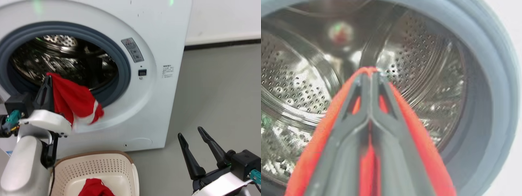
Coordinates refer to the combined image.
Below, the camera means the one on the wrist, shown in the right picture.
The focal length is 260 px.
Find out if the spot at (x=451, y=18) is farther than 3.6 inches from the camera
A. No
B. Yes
B

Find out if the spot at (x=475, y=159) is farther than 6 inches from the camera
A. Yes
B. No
A

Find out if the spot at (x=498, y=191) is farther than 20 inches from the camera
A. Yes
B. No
B

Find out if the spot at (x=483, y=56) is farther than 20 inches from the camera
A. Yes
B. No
B

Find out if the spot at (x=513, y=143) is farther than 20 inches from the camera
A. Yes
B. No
B

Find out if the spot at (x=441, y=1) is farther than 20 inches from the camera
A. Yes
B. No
B

